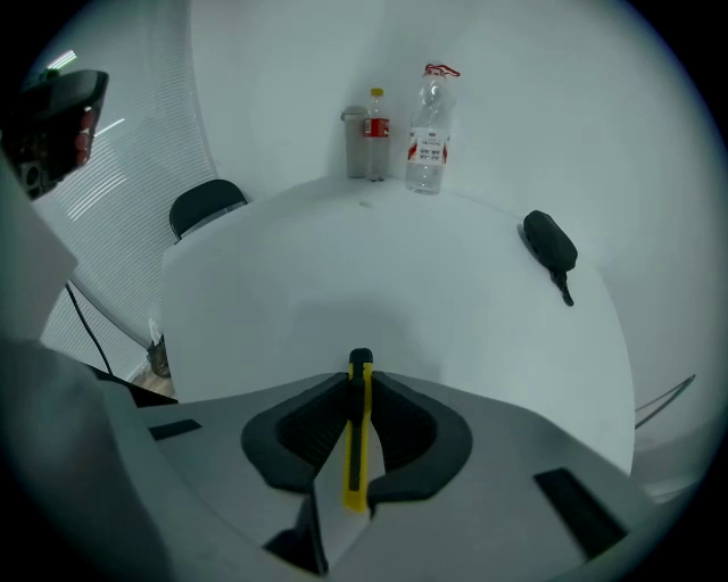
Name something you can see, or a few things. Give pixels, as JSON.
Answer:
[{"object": "utility knife", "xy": [355, 456]}]

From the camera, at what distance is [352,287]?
18.7cm

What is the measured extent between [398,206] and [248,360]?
0.355 metres

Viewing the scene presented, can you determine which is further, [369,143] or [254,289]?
[369,143]

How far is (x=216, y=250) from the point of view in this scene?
24.8 centimetres

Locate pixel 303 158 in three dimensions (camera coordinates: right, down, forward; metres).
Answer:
(-0.237, -0.502, 0.550)

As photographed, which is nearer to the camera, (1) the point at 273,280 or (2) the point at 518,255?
(1) the point at 273,280

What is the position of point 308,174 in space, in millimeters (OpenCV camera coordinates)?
(-219, -448, 586)

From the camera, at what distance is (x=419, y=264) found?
0.693ft

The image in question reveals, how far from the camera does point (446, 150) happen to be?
0.299 m

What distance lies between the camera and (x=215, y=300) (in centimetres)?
17.4

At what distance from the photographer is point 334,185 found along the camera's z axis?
43.5 cm

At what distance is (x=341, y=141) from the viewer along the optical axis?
1.459ft

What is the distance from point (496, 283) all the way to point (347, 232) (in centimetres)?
22.5

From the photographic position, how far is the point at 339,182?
0.457 m

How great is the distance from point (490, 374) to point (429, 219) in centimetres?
26.5

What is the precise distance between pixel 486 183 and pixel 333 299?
1.435 ft

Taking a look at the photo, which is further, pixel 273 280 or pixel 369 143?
pixel 369 143
